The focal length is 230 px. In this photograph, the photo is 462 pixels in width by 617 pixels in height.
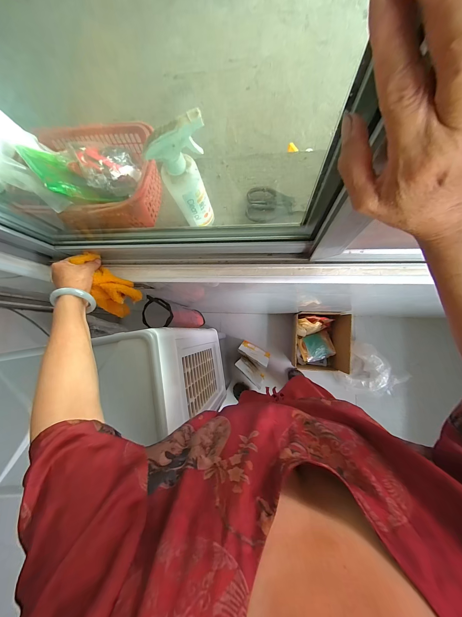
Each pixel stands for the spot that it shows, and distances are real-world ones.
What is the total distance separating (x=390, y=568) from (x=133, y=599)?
0.176 metres

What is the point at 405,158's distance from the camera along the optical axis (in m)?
0.133

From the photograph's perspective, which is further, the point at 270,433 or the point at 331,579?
the point at 270,433

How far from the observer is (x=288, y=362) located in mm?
1373

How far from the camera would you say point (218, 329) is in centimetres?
144.5

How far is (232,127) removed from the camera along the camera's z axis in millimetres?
1770

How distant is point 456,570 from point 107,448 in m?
0.312

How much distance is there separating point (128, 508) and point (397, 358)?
1.400 meters

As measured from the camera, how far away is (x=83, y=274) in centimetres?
42.6

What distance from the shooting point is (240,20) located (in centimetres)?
175.3

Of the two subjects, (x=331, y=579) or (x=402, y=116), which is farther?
(x=331, y=579)

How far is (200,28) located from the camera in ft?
5.067

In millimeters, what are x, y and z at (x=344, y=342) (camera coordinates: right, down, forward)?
(564, 169, 1127)

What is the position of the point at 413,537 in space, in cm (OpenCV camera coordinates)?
(13.9, 17.4, 17.2)

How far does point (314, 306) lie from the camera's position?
120.0 cm

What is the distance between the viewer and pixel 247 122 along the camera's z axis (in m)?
1.740

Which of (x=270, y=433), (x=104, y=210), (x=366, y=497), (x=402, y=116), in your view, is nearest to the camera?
(x=402, y=116)

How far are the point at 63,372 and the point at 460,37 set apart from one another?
0.448m

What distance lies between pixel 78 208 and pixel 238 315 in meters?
1.112

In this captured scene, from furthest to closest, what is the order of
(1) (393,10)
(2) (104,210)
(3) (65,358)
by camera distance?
(2) (104,210) → (3) (65,358) → (1) (393,10)

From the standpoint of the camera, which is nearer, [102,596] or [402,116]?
[402,116]

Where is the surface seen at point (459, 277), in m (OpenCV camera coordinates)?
(0.196, -0.026, 0.194)

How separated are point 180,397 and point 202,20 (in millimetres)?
2359
